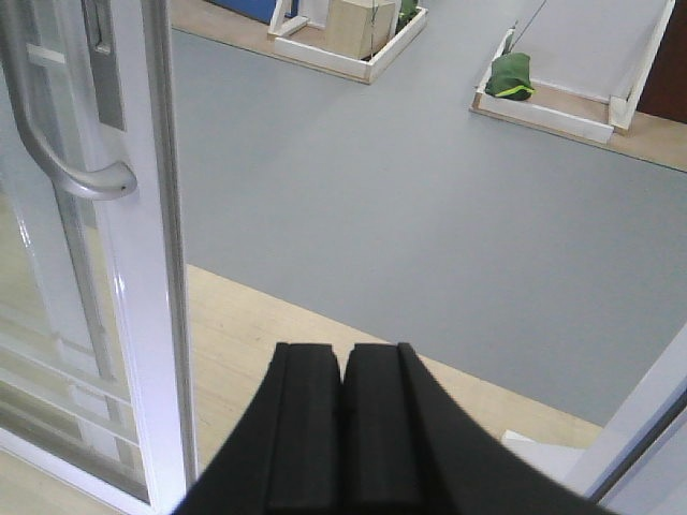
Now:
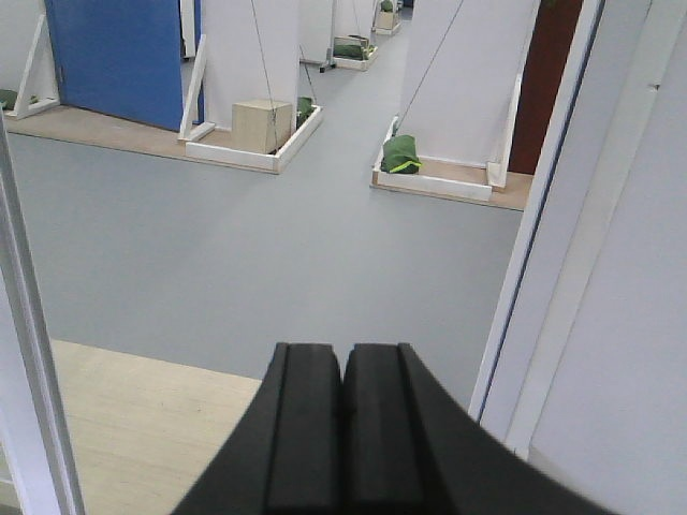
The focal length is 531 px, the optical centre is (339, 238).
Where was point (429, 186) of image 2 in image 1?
[539, 117]
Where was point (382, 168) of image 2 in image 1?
[487, 91]
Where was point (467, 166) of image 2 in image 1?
[586, 99]
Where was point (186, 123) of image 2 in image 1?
[278, 15]
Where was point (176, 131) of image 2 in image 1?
[267, 23]
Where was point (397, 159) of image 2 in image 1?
[507, 81]
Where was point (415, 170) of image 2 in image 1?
[526, 96]
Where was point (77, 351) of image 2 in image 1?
hidden
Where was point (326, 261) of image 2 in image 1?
[410, 192]
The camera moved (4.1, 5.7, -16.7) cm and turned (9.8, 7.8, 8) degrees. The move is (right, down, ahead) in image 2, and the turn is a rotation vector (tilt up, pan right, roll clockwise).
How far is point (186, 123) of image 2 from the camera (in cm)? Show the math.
Match in image 1: (278, 15)
Lens distortion: small
With the camera's turn undone = (278, 15) rotated by (-9.8, -7.8, -8) degrees = (185, 126)
Disparity in y = 126 - 123 = 3 px, too small to triangulate
Estimated depth ≈ 307.9 cm
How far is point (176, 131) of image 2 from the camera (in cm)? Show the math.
Match in image 1: (267, 23)
Lens distortion: small
With the camera's turn undone = (267, 23) rotated by (-9.8, -7.8, -8) degrees = (174, 134)
Disparity in y = 134 - 131 = 3 px, too small to triangulate
Estimated depth ≈ 323.2 cm
